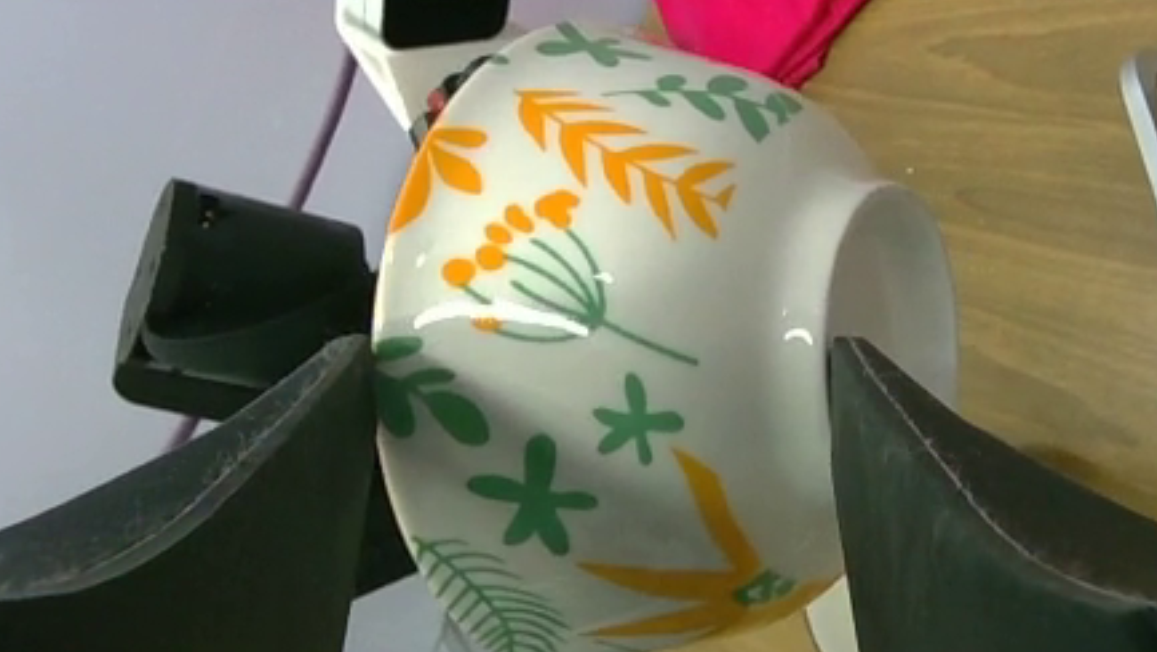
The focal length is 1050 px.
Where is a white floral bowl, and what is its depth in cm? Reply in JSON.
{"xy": [637, 236], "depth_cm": 14.7}
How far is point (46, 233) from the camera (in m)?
0.742
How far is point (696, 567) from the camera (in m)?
0.149
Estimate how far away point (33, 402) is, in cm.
75.4
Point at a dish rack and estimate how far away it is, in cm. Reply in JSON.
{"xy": [1155, 76], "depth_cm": 32.6}
